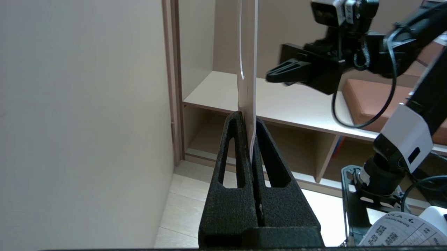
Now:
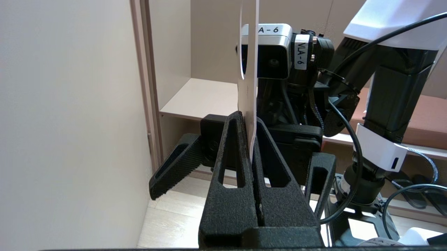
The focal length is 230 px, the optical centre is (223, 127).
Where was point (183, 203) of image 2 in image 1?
[202, 190]
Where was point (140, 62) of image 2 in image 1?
[167, 54]
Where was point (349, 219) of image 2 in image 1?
[367, 208]
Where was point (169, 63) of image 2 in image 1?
[193, 55]
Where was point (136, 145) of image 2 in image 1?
[161, 133]
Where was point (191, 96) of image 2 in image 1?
[213, 88]
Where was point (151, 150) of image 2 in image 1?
[174, 138]
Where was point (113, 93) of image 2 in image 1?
[144, 82]
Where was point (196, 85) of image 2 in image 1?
[217, 77]
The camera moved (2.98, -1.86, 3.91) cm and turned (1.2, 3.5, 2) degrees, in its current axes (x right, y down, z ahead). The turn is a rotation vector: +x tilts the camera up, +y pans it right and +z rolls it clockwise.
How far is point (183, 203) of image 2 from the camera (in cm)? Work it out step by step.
In image 1: (202, 190)
Lens distortion: small
Corrected for the turn = (202, 190) rotated by (-1.2, -3.5, -2) degrees = (190, 197)
Shift in x = 190 − 183 = 7 px, too small to triangulate
Depth ≈ 119.9 cm
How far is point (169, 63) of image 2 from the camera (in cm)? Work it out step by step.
In image 1: (193, 55)
Lens distortion: small
Corrected for the turn = (193, 55) rotated by (-1.2, -3.5, -2) degrees = (176, 61)
Shift in x = 176 − 169 = 7 px, too small to triangulate
Depth ≈ 114.0 cm
